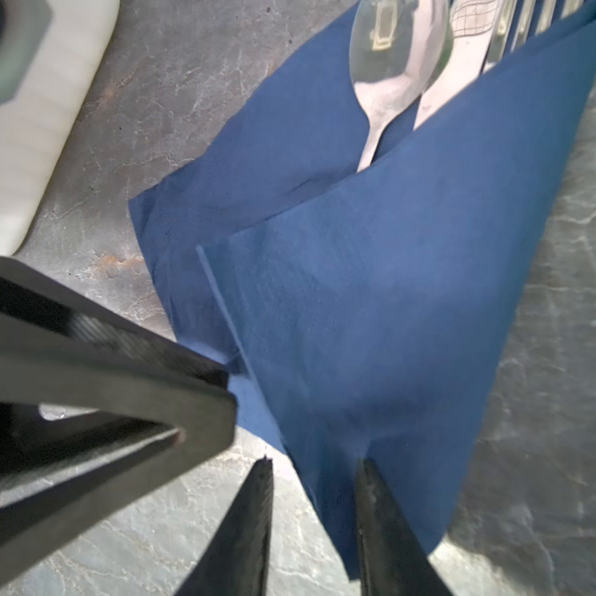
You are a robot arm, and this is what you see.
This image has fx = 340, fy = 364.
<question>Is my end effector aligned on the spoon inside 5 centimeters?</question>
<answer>No.</answer>
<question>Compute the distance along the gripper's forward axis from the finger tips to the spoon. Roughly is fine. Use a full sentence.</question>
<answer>The spoon lies ahead of the gripper tips, along the gripper axis, by 8 centimeters.</answer>
